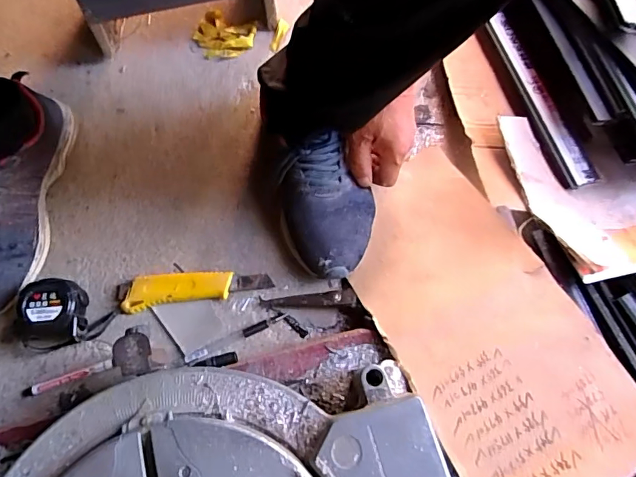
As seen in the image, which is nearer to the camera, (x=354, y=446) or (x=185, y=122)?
(x=354, y=446)

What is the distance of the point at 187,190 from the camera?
23.63 inches

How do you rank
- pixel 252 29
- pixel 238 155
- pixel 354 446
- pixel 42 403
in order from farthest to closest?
pixel 252 29 → pixel 238 155 → pixel 42 403 → pixel 354 446

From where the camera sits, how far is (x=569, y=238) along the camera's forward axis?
0.533 metres

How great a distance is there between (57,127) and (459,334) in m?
0.533

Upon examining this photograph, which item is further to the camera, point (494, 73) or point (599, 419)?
point (494, 73)

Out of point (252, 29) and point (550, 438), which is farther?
point (252, 29)

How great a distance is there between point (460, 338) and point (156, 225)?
0.379 m

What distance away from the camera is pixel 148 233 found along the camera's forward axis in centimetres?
57.7

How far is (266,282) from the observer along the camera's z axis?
0.551m

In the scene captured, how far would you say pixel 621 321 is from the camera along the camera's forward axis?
53.1 cm

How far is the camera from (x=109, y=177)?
0.600m

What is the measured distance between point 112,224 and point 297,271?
0.240m

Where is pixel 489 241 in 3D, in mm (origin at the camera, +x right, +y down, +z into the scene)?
(189, 4, 522)

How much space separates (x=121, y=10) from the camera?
23.34 inches

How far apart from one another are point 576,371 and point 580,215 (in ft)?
0.648

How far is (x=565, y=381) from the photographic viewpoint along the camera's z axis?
1.492ft

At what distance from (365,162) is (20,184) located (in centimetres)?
38.8

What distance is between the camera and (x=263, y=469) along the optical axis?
39.0 centimetres

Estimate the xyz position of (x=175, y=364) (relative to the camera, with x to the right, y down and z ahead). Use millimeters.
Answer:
(-157, 139, 514)

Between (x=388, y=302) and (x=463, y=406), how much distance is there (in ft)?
0.415

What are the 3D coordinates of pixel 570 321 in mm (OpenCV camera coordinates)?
(251, 82, 472)

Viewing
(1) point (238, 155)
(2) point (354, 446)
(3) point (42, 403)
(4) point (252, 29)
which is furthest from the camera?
(4) point (252, 29)
